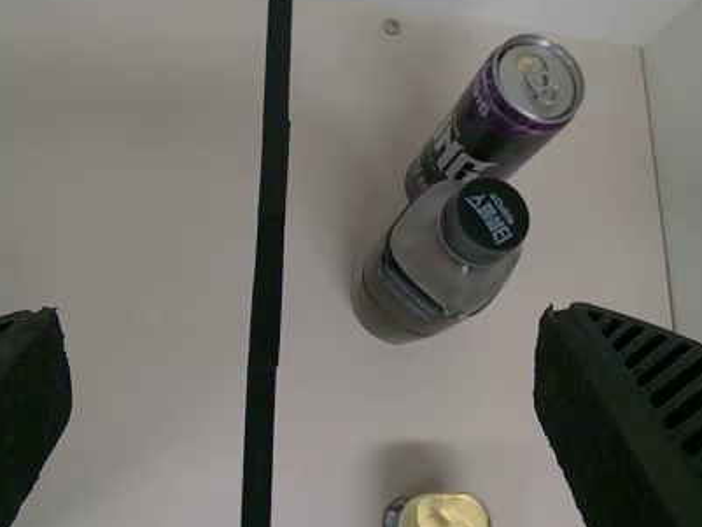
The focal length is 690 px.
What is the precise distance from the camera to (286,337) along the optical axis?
453 millimetres

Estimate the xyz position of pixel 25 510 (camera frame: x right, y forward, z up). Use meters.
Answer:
(-0.186, 0.387, -0.141)

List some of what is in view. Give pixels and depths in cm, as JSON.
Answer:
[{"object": "bottle", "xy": [436, 263], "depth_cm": 34.7}, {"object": "black strip", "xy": [263, 317], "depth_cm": 45.3}, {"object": "purple can", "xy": [501, 114], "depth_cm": 37.2}]

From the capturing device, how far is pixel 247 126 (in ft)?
1.612

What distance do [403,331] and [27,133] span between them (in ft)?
0.915

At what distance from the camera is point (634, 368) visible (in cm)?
8.9

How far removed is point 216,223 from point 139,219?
0.050 m

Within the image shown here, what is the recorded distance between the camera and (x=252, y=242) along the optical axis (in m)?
0.467

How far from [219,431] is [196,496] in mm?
40

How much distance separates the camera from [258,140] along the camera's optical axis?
491mm

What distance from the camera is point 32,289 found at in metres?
0.425

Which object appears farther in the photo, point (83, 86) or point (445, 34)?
point (445, 34)

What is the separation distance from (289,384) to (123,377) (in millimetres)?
103

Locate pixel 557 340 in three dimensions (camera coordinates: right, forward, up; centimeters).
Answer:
(3.0, 10.1, -1.1)

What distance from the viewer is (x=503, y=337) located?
48.9 cm

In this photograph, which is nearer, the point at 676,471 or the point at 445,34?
the point at 676,471

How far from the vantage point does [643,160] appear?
1.850 feet
